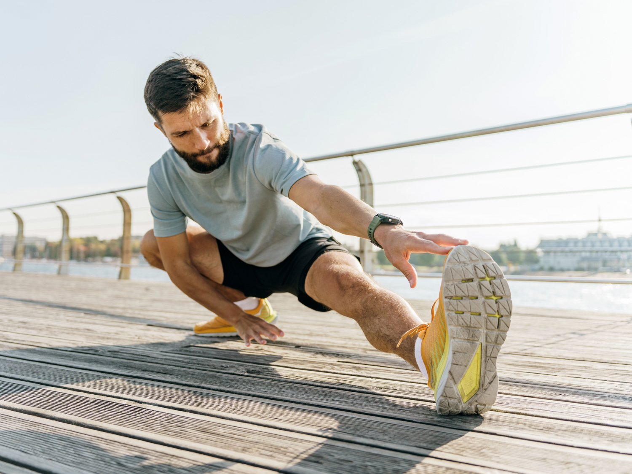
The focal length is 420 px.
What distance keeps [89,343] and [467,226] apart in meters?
2.33

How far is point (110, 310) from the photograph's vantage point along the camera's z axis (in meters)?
2.42

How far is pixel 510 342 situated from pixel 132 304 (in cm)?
224

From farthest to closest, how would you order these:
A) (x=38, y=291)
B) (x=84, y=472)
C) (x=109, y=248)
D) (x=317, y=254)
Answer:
(x=109, y=248) → (x=38, y=291) → (x=317, y=254) → (x=84, y=472)

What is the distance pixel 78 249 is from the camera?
5.55 meters

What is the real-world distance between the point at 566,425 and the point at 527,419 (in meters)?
0.07

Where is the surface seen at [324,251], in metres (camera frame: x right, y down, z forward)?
(0.03, 0.05, 1.36)

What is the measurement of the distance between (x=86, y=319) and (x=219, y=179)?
3.81 feet

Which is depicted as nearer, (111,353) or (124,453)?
(124,453)

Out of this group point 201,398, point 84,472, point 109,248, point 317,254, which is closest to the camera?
point 84,472

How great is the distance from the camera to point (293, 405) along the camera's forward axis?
872mm

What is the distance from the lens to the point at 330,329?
1.90 m

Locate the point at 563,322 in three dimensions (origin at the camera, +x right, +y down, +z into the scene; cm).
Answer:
(124, 43, 208)

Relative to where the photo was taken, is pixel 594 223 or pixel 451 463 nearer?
pixel 451 463

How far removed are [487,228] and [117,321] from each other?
7.87ft

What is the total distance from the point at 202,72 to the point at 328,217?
31.1 inches

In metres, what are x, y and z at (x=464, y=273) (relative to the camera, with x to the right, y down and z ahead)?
(0.27, 0.07, 0.76)

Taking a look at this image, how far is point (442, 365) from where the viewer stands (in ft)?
2.57

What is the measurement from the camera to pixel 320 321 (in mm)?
2145

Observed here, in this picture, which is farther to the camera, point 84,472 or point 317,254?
point 317,254

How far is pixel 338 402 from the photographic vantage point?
892 mm

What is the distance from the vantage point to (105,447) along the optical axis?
665 millimetres

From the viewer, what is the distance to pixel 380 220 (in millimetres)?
892
